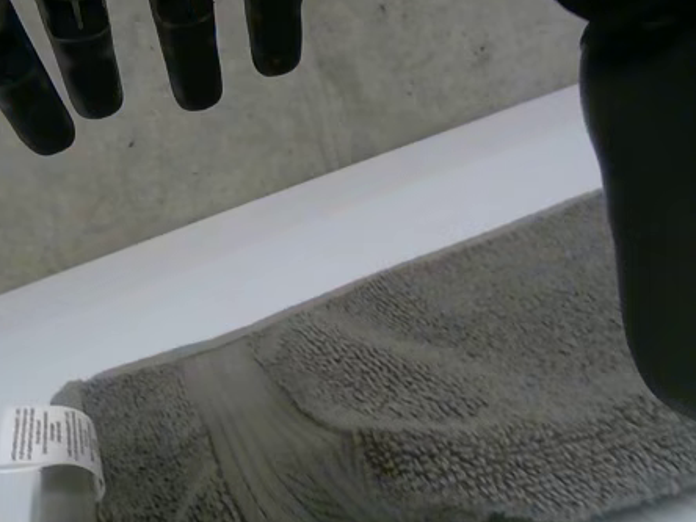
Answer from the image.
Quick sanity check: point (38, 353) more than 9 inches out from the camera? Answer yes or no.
Yes

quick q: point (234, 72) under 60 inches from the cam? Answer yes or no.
Yes

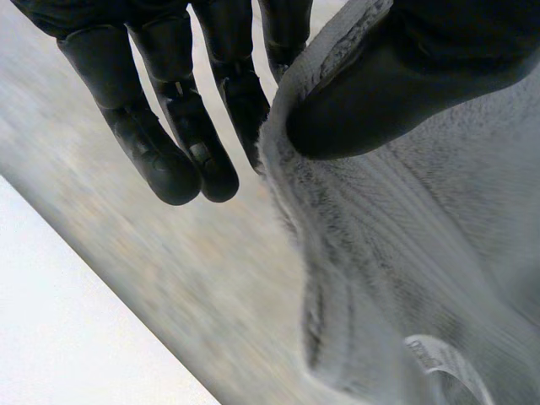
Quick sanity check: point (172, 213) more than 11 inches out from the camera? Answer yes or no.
Yes

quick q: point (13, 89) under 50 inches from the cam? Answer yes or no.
Yes

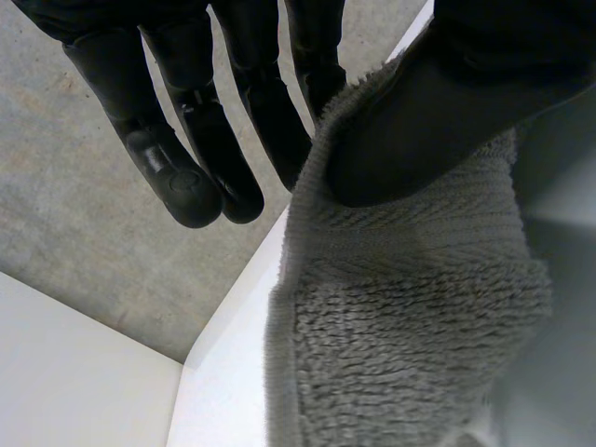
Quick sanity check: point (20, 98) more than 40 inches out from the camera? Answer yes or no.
No

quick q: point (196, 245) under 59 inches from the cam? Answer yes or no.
Yes

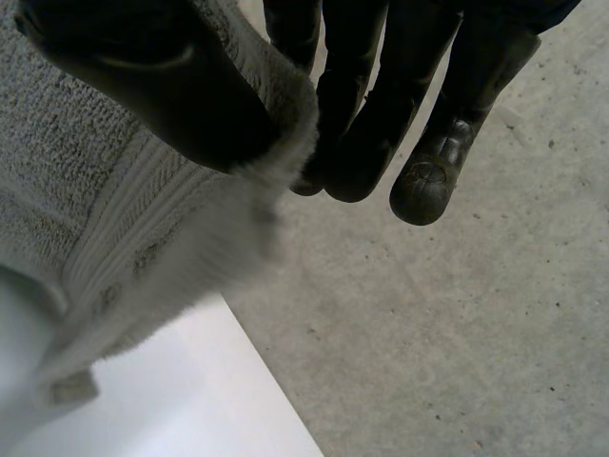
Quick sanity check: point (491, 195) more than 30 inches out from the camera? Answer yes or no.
No

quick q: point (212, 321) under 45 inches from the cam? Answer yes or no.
Yes

